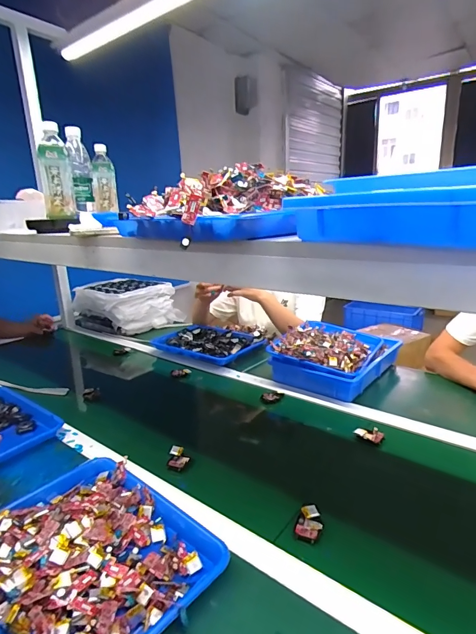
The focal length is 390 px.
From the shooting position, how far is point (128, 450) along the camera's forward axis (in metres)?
1.747

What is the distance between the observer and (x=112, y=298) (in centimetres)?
134.7

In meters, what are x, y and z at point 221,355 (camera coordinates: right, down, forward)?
(-0.046, 0.108, 1.084)

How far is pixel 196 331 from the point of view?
1.288 meters

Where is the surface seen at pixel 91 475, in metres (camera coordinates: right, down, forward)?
(-0.249, 0.270, 0.656)

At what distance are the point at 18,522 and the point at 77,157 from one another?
0.698 m

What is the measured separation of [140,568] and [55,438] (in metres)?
0.393

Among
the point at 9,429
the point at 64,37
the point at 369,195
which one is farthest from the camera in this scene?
the point at 64,37

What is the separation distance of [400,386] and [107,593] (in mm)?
817

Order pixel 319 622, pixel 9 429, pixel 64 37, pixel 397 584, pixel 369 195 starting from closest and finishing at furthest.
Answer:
pixel 369 195 → pixel 319 622 → pixel 397 584 → pixel 9 429 → pixel 64 37

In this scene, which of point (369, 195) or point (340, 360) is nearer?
point (369, 195)

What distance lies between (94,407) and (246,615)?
50.28 inches

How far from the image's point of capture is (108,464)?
681 millimetres

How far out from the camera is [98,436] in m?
1.628

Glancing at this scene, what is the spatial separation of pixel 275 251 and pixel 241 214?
0.052 meters

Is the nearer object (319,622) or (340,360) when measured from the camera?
(319,622)

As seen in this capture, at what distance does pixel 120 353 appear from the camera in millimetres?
1233

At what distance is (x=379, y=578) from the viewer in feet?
1.621

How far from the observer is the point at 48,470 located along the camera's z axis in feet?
2.377

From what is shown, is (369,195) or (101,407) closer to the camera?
(369,195)

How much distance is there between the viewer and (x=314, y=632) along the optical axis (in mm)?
421

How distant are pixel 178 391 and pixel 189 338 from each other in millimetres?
678

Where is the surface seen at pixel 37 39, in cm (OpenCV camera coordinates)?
(-65.4, -90.5, 125.5)
